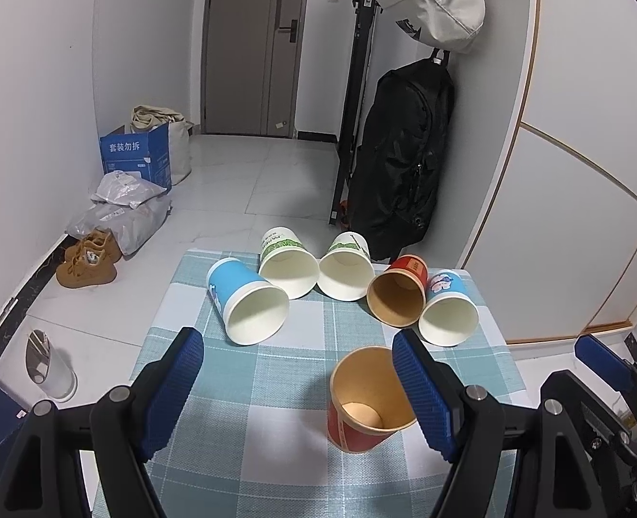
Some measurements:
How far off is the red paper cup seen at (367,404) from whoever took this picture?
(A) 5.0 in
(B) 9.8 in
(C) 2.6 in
B
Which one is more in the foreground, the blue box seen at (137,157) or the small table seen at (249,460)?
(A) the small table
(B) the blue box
A
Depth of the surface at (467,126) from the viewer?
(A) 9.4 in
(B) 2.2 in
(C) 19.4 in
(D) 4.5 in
C
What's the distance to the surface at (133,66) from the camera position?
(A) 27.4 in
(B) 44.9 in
B
